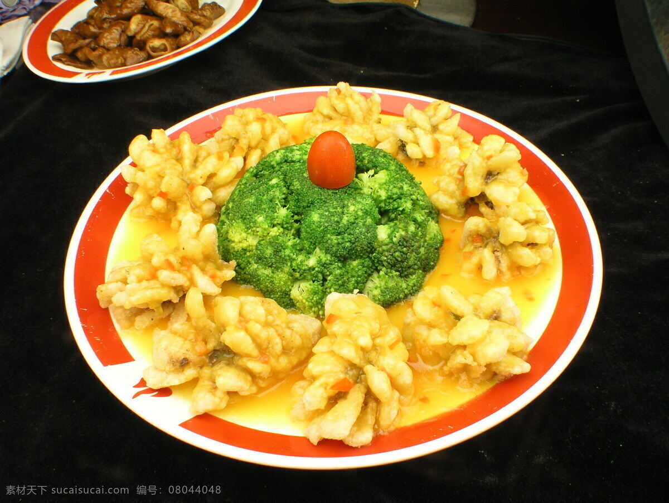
How far does the camera sit from the green broccoli, in cm? Return JSON.
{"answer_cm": 41.1}
I'd like to know the width of the breaded seafood piece at (354, 375). In cm, please. Return JSON.
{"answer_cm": 6.1}
Is the cherry tomato's width bigger than 1 centimeter? Return JSON.
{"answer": true}
Determine the distance from the breaded seafood piece at (354, 375) to the cherry tomato at (331, 160). In cm, please. Return JSON.
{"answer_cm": 14.1}
Determine whether the green broccoli is wider than 7 centimeters. Return JSON.
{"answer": true}
